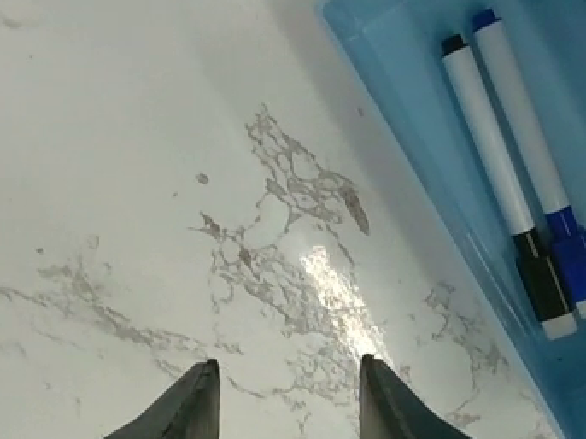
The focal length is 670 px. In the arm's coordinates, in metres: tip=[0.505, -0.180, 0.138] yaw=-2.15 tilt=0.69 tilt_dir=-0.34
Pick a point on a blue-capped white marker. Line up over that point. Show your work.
Blue-capped white marker: pixel (571, 248)
Going straight down, the gripper lands at: (350, 273)
Gap right in the image ~ 0.078 m
Gap up in the image ~ 0.014 m
Image right, in the arm's axes = (cos(yaw), sin(yaw)) = (cos(-2.15), sin(-2.15)) = (-0.547, -0.837)
Image up, in the arm's axes = (-sin(yaw), cos(yaw)) = (0.837, -0.547)
Move = gap right * image right + gap up * image up = 0.078 * (-0.547, -0.837) + 0.014 * (0.837, -0.547) = (-0.031, -0.073) m
Goal = tip + move = (0.505, -0.180) + (-0.031, -0.073) = (0.474, -0.253) m
Length of the move = sqrt((-0.031)**2 + (-0.073)**2) = 0.079 m
Already lined up (within 0.02 m)? 0.079 >= 0.02, so no
